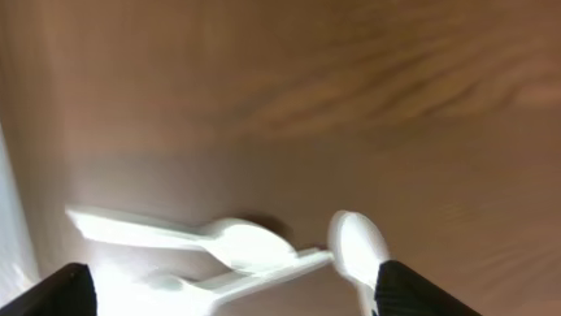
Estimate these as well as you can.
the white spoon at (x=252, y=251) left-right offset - right 0.7 in
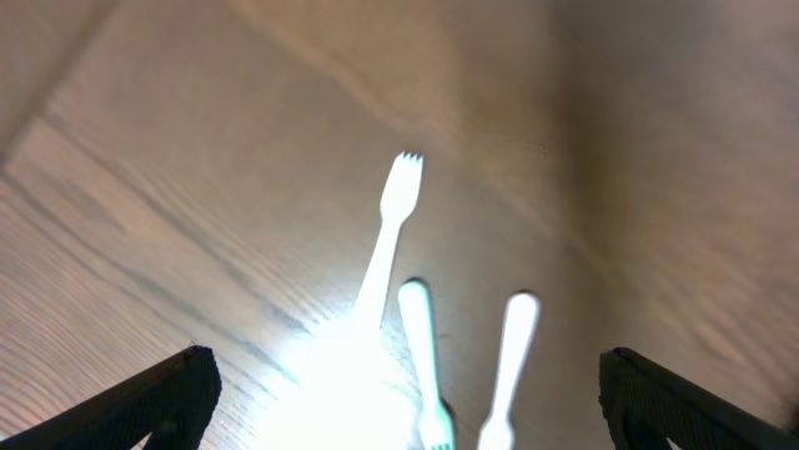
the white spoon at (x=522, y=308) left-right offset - right 4.0 in
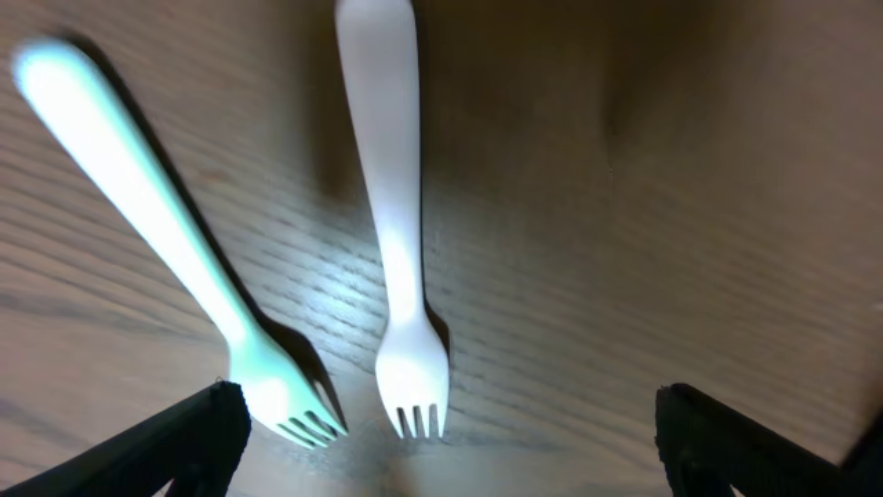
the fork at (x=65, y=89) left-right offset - left 4.4 in
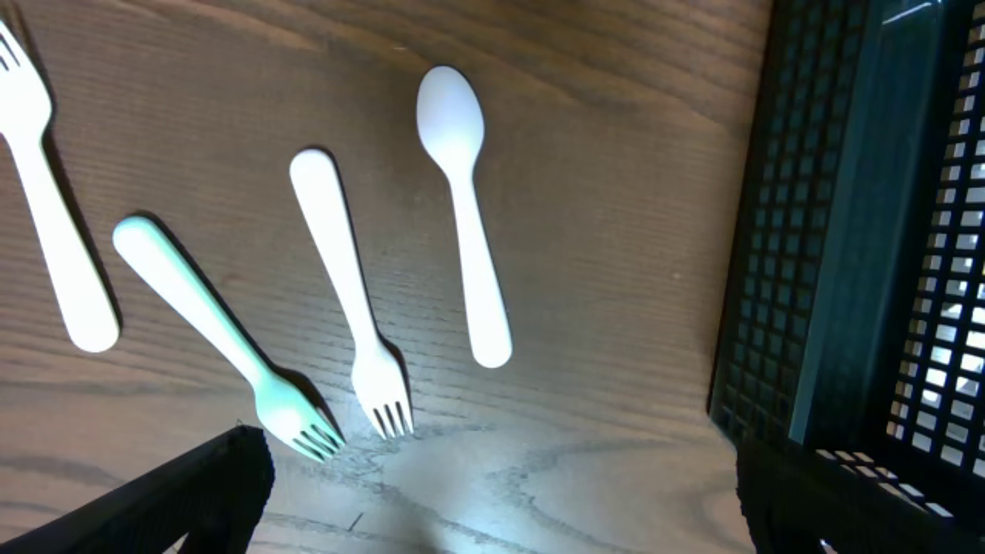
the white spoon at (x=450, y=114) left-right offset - left 0.9 in
